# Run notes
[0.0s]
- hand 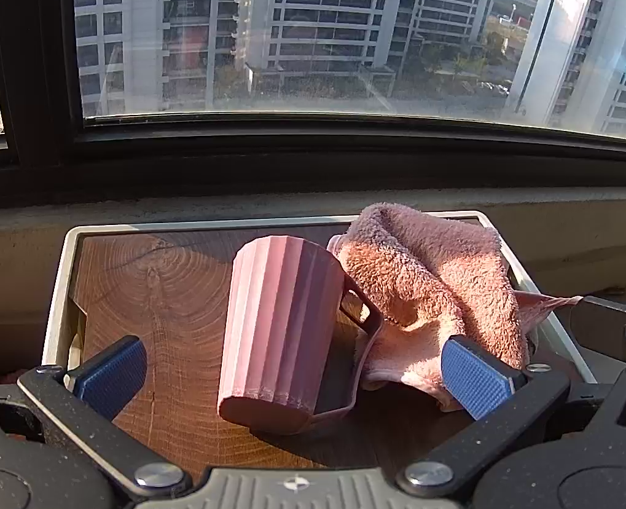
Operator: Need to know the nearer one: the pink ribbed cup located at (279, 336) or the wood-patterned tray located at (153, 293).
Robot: The pink ribbed cup
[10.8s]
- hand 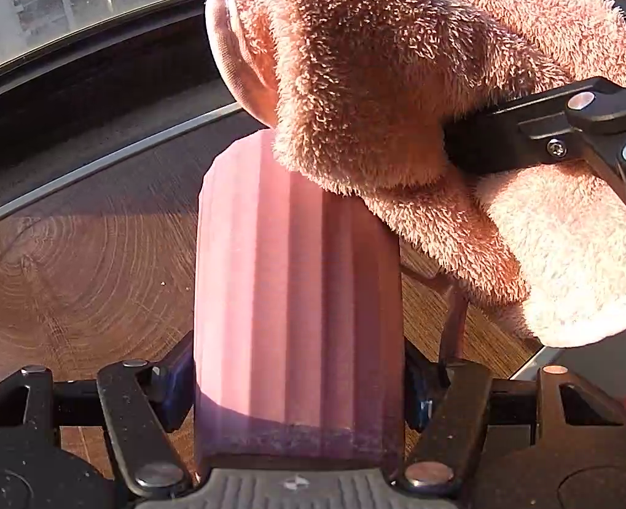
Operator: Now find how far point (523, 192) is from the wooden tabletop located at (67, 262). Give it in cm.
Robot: 24.2 cm
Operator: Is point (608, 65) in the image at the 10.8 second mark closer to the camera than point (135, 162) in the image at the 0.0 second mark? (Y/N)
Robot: Y
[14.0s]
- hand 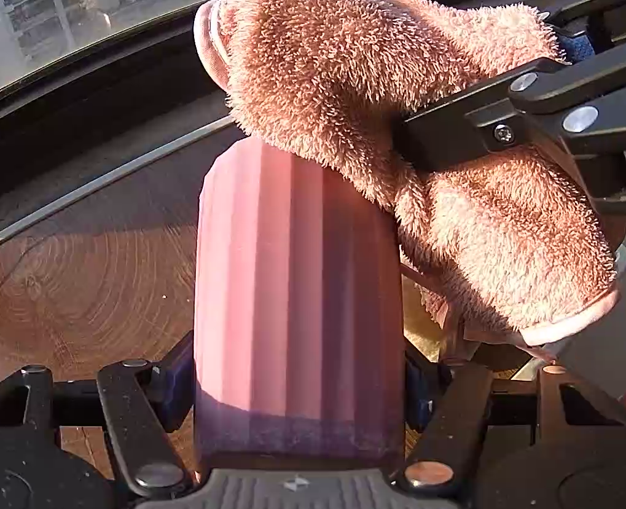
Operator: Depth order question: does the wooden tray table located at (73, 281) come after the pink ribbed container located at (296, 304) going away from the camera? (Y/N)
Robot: Y
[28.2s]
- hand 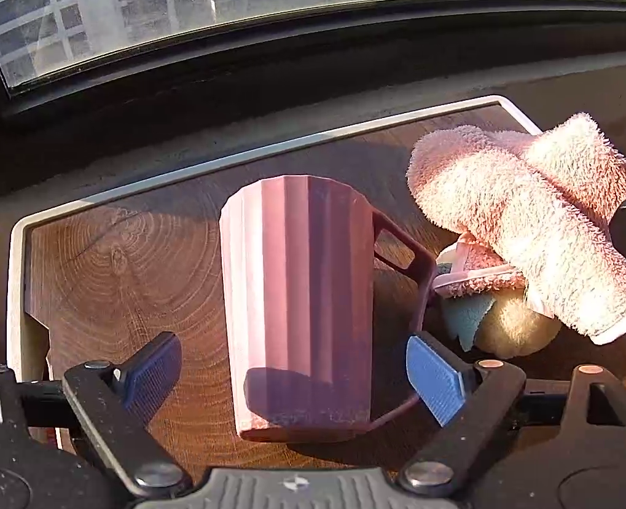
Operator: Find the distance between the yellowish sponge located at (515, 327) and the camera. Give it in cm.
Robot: 19.0 cm
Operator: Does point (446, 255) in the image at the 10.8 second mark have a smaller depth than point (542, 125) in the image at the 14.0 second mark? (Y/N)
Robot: N
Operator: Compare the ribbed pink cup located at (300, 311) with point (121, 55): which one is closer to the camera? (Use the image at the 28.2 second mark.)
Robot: The ribbed pink cup located at (300, 311)
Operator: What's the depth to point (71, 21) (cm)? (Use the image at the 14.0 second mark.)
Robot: 31.6 cm
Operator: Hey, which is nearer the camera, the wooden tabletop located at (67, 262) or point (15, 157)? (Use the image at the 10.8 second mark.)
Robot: The wooden tabletop located at (67, 262)
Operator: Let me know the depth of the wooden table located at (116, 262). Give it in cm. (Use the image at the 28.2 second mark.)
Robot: 25.5 cm
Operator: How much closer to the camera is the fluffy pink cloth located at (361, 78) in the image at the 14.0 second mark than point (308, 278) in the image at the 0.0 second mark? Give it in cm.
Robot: 16.1 cm
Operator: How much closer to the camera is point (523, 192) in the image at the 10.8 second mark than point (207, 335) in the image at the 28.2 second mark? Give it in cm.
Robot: 12.2 cm
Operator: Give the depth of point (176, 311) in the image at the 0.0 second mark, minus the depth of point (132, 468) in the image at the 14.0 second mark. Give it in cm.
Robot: 26.4 cm
